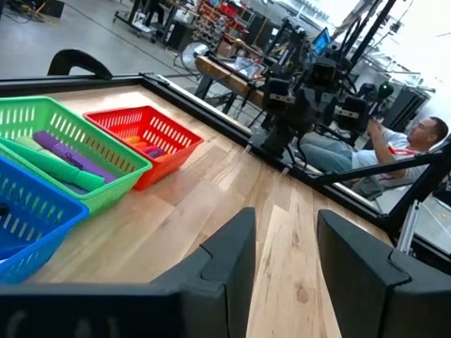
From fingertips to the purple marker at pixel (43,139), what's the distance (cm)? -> 34.2
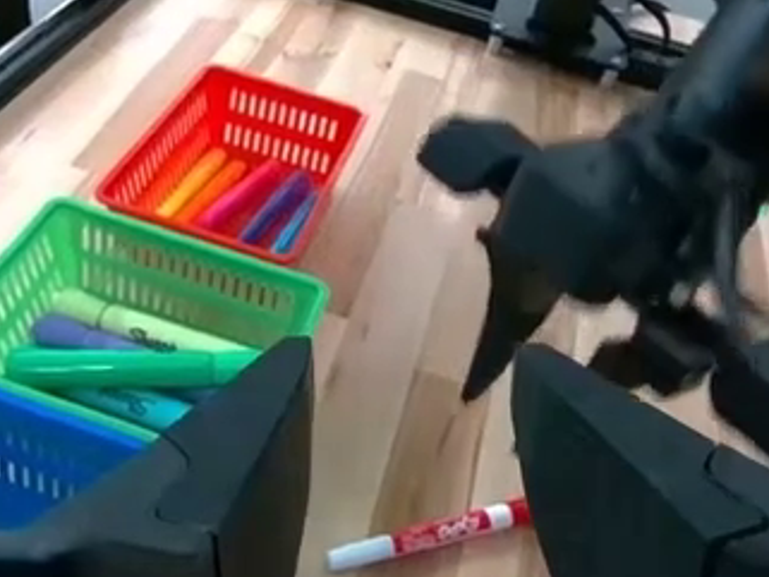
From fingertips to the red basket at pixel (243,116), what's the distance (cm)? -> 43.2
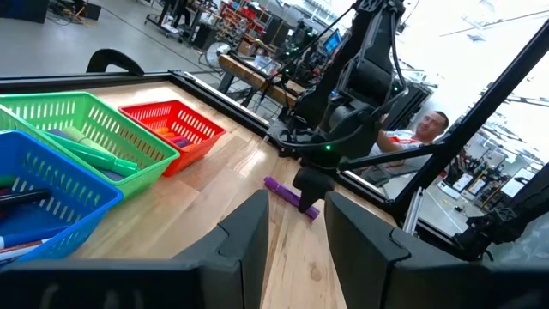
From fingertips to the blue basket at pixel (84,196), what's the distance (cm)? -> 22.7
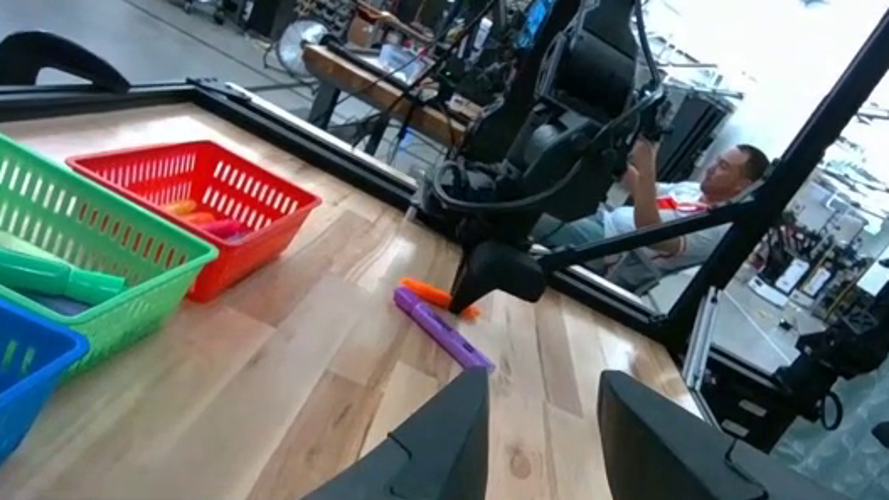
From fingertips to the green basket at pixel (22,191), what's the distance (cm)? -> 36.2
